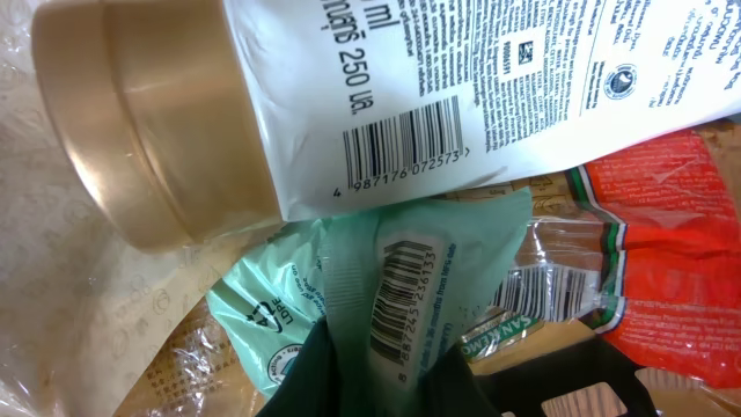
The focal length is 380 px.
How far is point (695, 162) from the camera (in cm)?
9.9
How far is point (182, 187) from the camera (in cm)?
6.6
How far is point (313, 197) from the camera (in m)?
0.074
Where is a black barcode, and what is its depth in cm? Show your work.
Position in the image: (418, 137)
Edge pixels: (347, 156), (460, 127)
Apparent size = √((460 - 347)² + (156 - 127)²) = 117 px
Actual size ≈ 2.3 cm
Distance from the camera = focal length · actual size / apparent size = 380 · 2.3 / 117 = 7.5 cm
